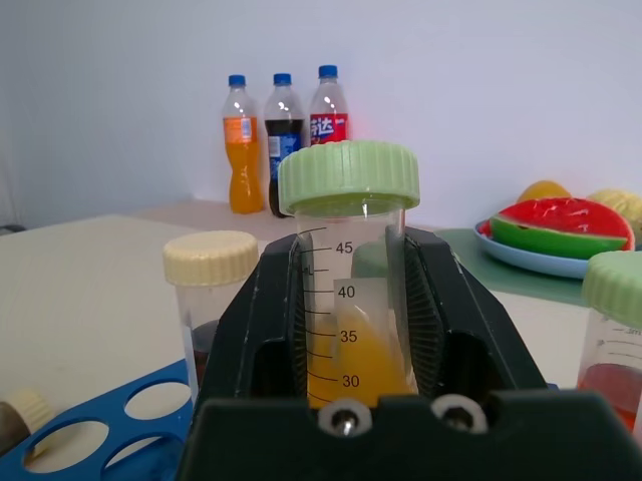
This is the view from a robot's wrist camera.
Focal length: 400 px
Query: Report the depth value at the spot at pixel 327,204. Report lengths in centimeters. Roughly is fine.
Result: 9 cm, roughly.
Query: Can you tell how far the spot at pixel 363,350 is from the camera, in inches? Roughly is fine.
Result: About 3 in from the camera.
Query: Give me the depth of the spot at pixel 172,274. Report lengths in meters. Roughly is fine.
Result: 0.14 m, roughly.
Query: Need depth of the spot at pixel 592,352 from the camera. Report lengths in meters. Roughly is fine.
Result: It's 0.14 m away.
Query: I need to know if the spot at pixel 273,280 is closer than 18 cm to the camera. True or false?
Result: True.
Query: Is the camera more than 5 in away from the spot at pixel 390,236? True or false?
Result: False.
